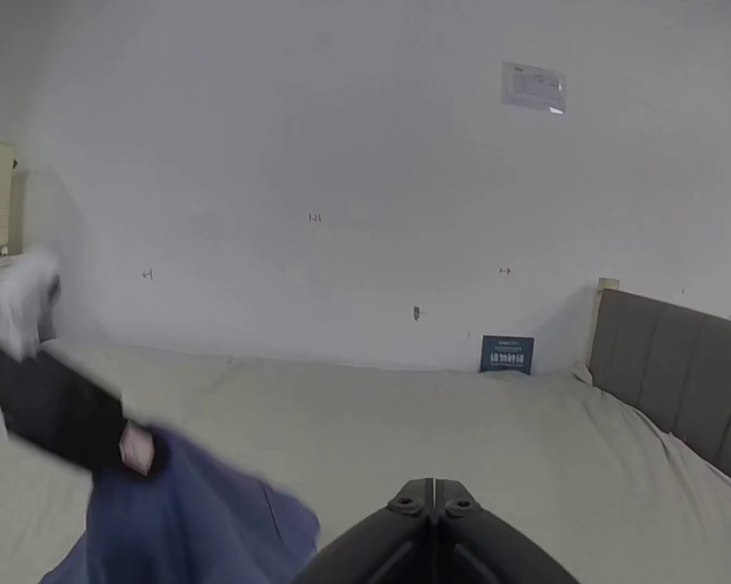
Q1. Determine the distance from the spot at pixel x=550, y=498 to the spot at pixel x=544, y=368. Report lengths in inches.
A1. 29.8

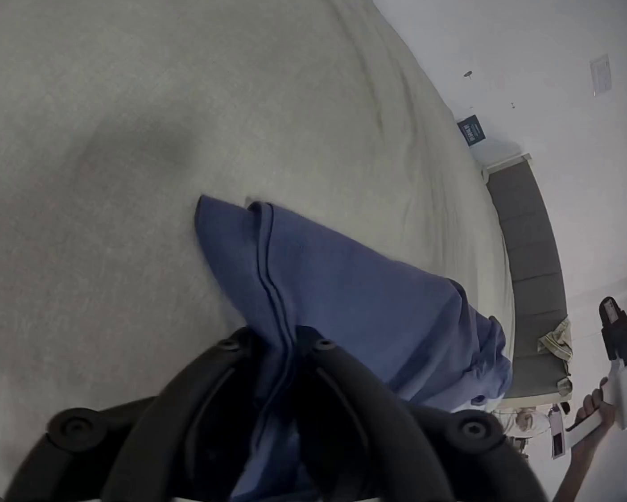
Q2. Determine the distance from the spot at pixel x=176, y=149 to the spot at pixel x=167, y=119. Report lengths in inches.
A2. 0.6

